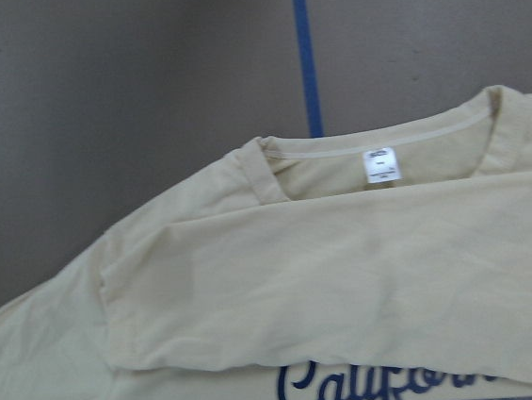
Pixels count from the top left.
Q: Give your best guess for how wide the small white neck label is.
A: about 2.1 centimeters
Q: Find the depth of the small white neck label.
A: about 30.6 centimeters
